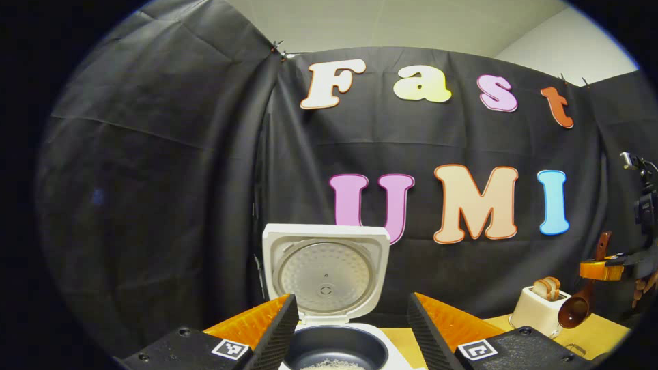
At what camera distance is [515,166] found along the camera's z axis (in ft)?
1.849

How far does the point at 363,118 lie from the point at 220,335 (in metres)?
0.835

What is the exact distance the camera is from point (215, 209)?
0.617 metres

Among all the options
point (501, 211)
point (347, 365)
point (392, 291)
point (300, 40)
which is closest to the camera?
point (347, 365)

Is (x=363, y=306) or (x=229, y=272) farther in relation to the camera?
(x=229, y=272)

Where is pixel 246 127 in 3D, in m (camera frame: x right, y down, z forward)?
(-0.316, -0.248, 0.768)

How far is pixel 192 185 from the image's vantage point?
0.513 meters

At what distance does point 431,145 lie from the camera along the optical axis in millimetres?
678

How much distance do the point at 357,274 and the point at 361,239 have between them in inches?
3.51

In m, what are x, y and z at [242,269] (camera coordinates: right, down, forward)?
(-0.316, 0.332, 0.679)

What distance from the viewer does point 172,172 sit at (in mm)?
445

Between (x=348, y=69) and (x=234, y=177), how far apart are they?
71.8 cm

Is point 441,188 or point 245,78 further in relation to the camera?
point 245,78

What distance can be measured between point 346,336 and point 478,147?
76.7 cm

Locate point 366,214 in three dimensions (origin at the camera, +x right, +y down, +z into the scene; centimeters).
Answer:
(12.7, 11.3, 73.4)

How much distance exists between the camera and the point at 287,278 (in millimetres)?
381

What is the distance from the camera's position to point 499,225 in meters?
0.564

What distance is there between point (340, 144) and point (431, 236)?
0.495 meters

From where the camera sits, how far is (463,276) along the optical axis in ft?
1.942

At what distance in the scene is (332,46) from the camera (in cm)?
97.9

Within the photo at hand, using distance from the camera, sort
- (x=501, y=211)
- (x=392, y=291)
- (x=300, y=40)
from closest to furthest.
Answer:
(x=501, y=211) < (x=392, y=291) < (x=300, y=40)

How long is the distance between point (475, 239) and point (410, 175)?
342mm
